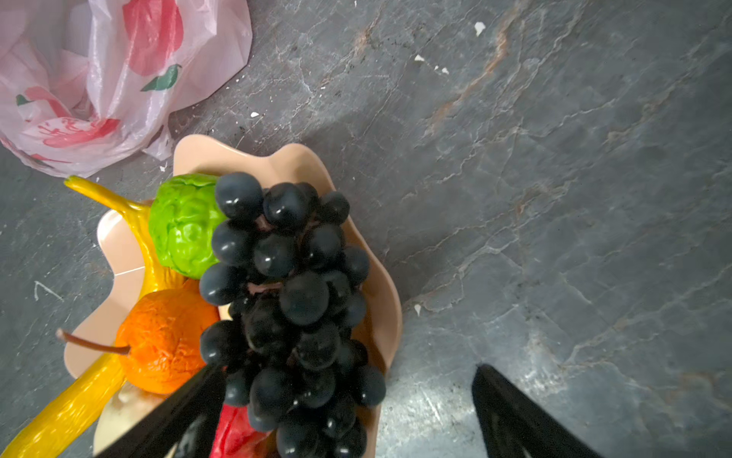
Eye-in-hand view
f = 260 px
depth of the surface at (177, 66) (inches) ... 8
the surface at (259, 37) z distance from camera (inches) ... 11
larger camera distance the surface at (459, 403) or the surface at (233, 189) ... surface at (459, 403)
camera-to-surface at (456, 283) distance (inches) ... 7
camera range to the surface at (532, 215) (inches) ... 7
